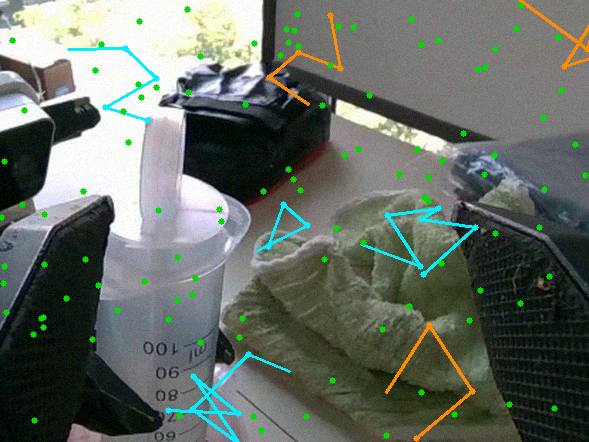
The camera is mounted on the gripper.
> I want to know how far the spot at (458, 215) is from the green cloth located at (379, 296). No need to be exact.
about 32 cm
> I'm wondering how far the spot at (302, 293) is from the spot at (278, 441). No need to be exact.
about 10 cm
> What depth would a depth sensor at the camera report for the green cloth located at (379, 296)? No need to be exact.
about 42 cm
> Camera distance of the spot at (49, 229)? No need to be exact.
about 8 cm
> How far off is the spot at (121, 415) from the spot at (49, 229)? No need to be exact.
about 11 cm
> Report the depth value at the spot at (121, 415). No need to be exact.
about 17 cm
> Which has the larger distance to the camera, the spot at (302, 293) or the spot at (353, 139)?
the spot at (353, 139)
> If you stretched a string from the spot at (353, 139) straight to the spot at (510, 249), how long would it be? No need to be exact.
about 61 cm
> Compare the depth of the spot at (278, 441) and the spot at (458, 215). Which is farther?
the spot at (278, 441)
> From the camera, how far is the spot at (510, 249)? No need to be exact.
about 9 cm
